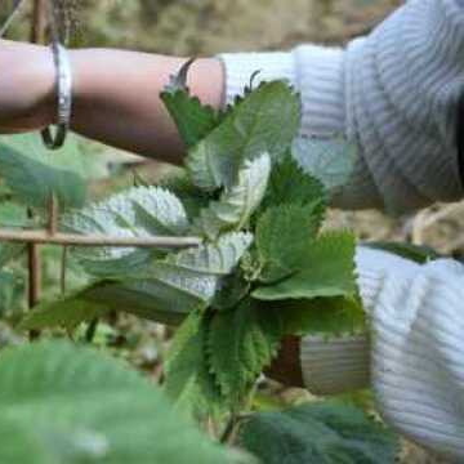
Please tell me the depth of the silver bangle as seen from the camera. Measure in centimetres. -> Its depth is about 127.8 centimeters.
From the camera, how far is the leaf cluster @ x=235, y=251 (centimetres)? -> Roughly 107.3 centimeters from the viewpoint.
Range to pixel x=206, y=271 (centimetres)? -> Maybe 107.6 centimeters.
Range to pixel x=65, y=175 (centimetres)? -> It's roughly 133.4 centimeters from the lens.
So how far away from us is pixel x=79, y=382 in this picture (centimetres)? -> 76.7 centimeters, roughly.
